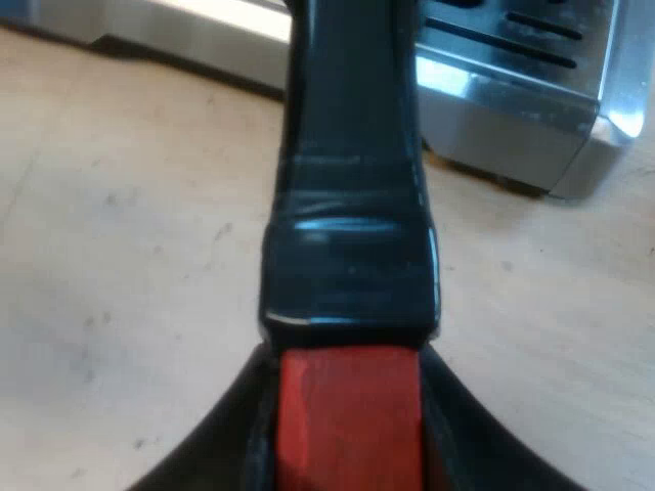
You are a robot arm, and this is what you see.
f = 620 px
<question>Check whether the distance from the camera to the spot at pixel [584, 157] exceeds 20 inches. Answer yes or no.</question>
<answer>No</answer>
<question>Need the closer of the spot at pixel [463, 248] and the spot at pixel [310, 406] to the camera. Answer in a sentence.</question>
<answer>Between the spot at pixel [463, 248] and the spot at pixel [310, 406], the one closer to the camera is the spot at pixel [310, 406].</answer>
<question>How far into the scene is the spot at pixel [166, 222], counting from the camera, in inches? Answer in a sentence.</question>
<answer>The spot at pixel [166, 222] is at a depth of 11.4 inches.</answer>
<question>Can you measure the spot at pixel [584, 157] to the spot at pixel [261, 392], in inches? Answer in a sentence.</question>
<answer>The straight-line distance between the spot at pixel [584, 157] and the spot at pixel [261, 392] is 8.7 inches.</answer>
<question>From this vantage point, how far off is the spot at pixel [546, 98], in inches? Answer in a sentence.</question>
<answer>The distance between the lens and the spot at pixel [546, 98] is 10.3 inches.</answer>
<question>If I drew a straight line from the spot at pixel [166, 222] to the spot at pixel [546, 98], how long would it be, in inches? Answer in a sentence.</question>
<answer>A straight line from the spot at pixel [166, 222] to the spot at pixel [546, 98] would be 6.9 inches long.</answer>
<question>distance from camera to the spot at pixel [93, 235], in inches? Answer in a sentence.</question>
<answer>Seen from the camera, the spot at pixel [93, 235] lies at a depth of 11.2 inches.</answer>
<question>What's the depth of the spot at pixel [261, 392] in this frame, in inches? Answer in a sentence.</question>
<answer>Relative to the camera, the spot at pixel [261, 392] sits at a depth of 3.5 inches.</answer>
